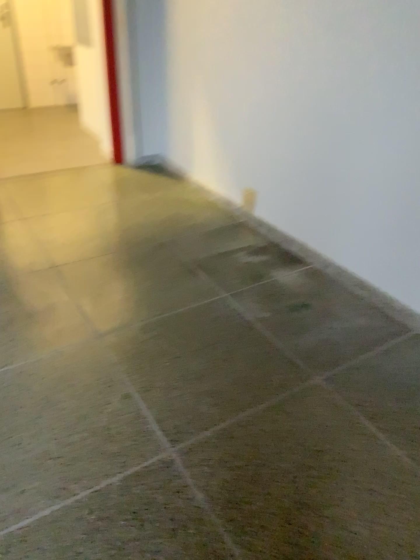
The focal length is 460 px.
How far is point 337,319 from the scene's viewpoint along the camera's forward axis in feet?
7.38

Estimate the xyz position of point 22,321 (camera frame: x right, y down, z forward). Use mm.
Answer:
(-867, 221, 2148)

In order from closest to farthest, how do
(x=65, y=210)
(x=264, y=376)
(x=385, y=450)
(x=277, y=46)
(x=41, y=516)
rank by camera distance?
(x=41, y=516)
(x=385, y=450)
(x=264, y=376)
(x=277, y=46)
(x=65, y=210)

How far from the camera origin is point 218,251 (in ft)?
9.21

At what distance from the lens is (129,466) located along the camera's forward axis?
1.52 m

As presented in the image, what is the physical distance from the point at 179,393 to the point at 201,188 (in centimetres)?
209

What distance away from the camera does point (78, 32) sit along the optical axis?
13.0 feet

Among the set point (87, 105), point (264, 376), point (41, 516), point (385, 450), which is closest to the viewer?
point (41, 516)

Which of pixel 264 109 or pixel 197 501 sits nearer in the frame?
pixel 197 501

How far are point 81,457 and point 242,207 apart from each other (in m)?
2.05

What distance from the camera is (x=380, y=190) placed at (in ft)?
7.12

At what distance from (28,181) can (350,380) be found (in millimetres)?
2908

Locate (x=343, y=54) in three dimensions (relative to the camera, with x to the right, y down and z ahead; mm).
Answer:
(627, -1024, 2166)

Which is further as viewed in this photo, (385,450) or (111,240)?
(111,240)

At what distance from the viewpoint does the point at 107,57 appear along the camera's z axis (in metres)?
3.64

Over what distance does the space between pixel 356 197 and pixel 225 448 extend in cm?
139

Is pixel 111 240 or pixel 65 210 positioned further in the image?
pixel 65 210

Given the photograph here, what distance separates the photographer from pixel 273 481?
58.5 inches

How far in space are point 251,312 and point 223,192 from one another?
1.31 m

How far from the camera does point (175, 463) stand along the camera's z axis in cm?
154

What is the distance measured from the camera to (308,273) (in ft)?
8.59

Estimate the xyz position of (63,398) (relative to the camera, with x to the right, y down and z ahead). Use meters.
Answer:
(-0.55, 0.47, 1.76)

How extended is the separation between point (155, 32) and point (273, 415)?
9.85ft
